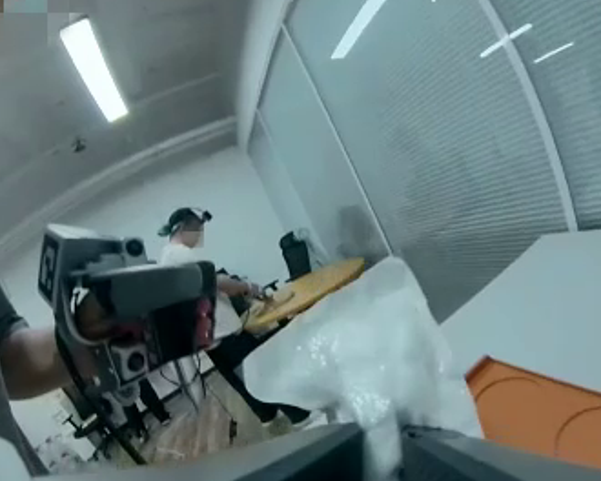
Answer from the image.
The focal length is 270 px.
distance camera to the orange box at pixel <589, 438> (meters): 0.102
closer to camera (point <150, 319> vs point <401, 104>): point <150, 319>
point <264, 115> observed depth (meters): 2.536
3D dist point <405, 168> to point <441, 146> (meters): 0.256
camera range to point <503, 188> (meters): 0.785
